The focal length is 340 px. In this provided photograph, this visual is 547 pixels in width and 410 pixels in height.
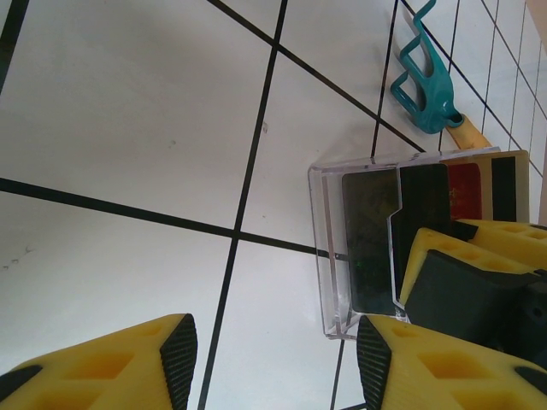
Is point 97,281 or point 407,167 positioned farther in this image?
point 407,167

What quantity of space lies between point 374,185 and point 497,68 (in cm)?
32.8

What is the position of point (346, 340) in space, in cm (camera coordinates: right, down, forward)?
(4.9, 8.8, 22.2)

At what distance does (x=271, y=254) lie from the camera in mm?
178

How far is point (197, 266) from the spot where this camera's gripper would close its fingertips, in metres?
0.066

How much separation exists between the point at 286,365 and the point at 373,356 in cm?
12.0

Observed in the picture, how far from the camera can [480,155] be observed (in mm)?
200

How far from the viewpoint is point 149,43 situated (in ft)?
0.436

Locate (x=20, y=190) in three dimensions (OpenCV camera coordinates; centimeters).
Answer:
(-8.1, -0.5, 10.8)

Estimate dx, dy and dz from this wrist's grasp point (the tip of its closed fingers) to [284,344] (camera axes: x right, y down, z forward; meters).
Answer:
(0.005, 0.042, 0.092)

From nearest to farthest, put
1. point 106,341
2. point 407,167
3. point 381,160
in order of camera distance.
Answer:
point 106,341, point 407,167, point 381,160

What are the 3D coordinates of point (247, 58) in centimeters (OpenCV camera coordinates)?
(-1.2, -7.2, 16.4)

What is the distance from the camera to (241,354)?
0.548ft

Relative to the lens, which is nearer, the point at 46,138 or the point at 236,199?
the point at 46,138

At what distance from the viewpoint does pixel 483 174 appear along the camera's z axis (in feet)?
0.655

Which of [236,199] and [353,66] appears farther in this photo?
[353,66]

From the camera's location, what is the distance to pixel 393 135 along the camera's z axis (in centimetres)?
25.2

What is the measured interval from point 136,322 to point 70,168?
63 mm

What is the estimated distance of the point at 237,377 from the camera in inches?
6.51

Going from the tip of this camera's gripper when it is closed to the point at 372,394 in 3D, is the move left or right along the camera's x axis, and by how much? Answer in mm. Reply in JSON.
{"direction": "right", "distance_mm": 23}

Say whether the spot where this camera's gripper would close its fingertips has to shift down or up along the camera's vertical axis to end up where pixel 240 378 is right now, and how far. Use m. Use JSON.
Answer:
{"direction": "down", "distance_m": 0.051}

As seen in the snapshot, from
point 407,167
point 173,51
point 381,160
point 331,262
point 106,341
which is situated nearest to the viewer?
point 106,341

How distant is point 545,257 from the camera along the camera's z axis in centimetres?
14.7

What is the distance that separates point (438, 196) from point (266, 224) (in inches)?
3.69

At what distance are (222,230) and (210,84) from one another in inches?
2.60

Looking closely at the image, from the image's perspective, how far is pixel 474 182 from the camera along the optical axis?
0.647 ft
